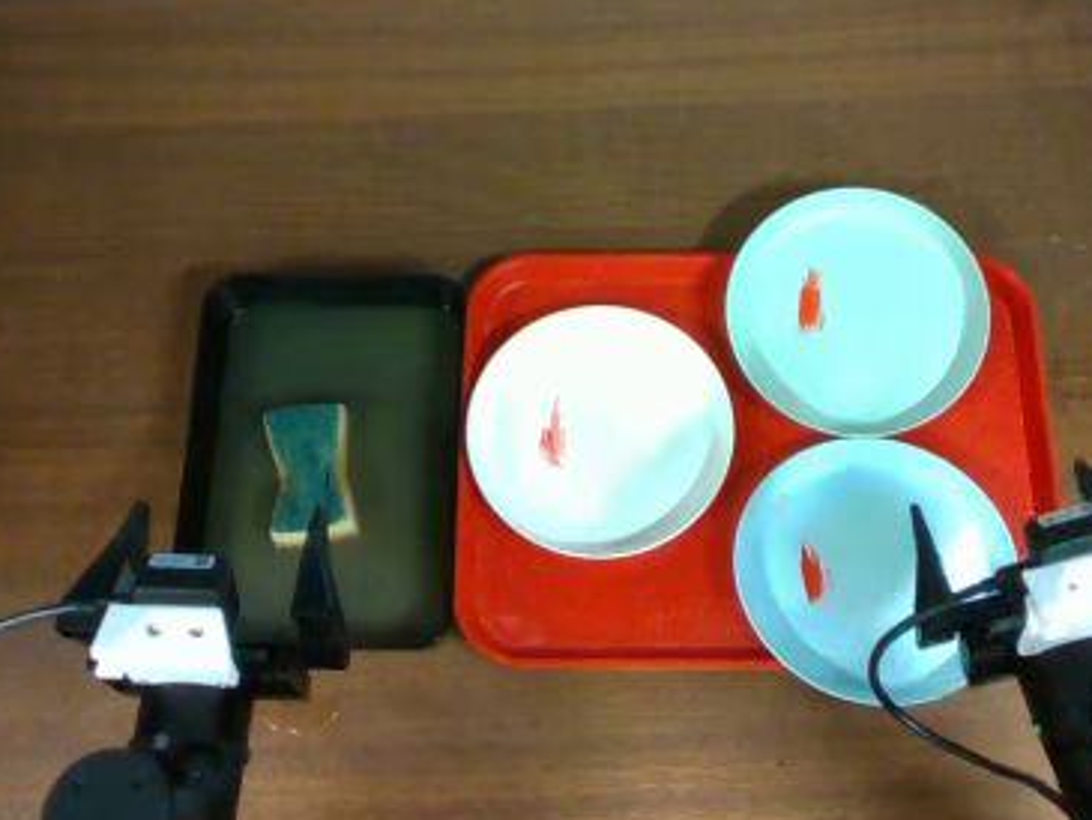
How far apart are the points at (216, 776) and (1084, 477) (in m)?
0.498
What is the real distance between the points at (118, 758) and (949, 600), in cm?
42.0
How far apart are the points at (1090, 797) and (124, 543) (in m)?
0.516
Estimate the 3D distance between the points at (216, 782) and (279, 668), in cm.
6.1
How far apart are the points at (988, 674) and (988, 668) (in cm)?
1.0
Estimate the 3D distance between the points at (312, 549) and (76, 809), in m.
0.184
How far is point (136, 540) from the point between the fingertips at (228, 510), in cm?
5.3
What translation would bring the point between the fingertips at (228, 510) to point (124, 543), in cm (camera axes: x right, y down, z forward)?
-4.9, 1.5, -2.8
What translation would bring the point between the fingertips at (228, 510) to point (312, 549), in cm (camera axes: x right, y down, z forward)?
5.3, 1.8, -3.0
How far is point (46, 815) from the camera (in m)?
0.591
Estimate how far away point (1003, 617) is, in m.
0.716
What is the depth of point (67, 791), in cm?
59.5
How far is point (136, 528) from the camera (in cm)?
75.0
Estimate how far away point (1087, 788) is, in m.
0.678
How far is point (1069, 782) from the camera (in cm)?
68.9
